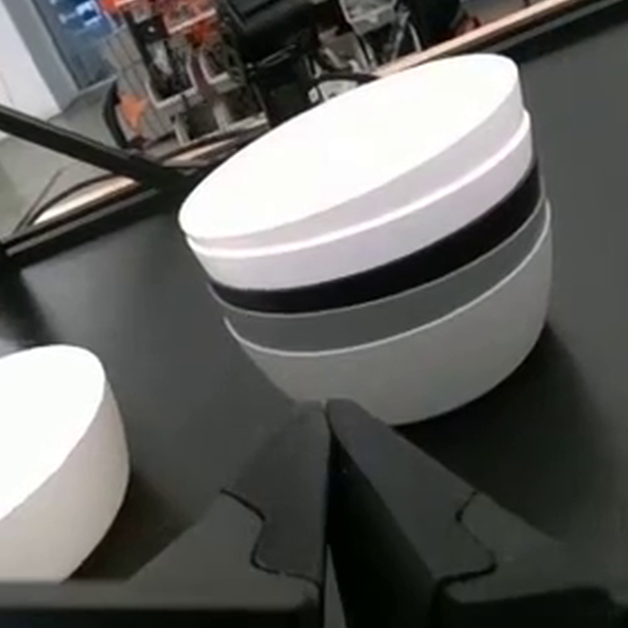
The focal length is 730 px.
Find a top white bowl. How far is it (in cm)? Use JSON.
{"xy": [406, 133], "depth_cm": 28.6}
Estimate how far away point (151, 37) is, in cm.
229.2
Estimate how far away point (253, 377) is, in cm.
40.9
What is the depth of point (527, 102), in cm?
57.9
